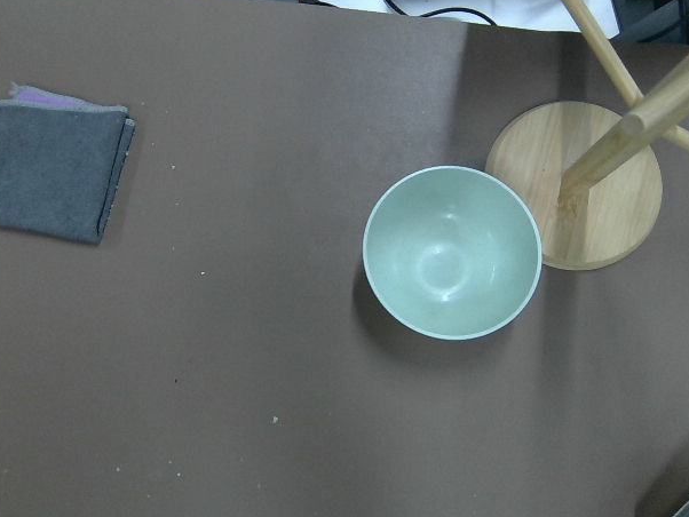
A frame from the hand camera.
What distance is the grey cloth @ x=55, y=172 from the camera at? I need it in inches.
Roughly 18.6 inches
How far is the green bowl @ x=452, y=252 from me, looking through this camera? I need it in inches.
Roughly 17.3 inches
Please report the distance between the lens and point x=261, y=71. I need it in inches.
Roughly 19.4 inches
Estimate how far from the lens point x=267, y=507 is. I need it in inches.
Roughly 16.5 inches
Please report the distance between the lens and point x=308, y=303. I need it in inches.
Roughly 17.7 inches
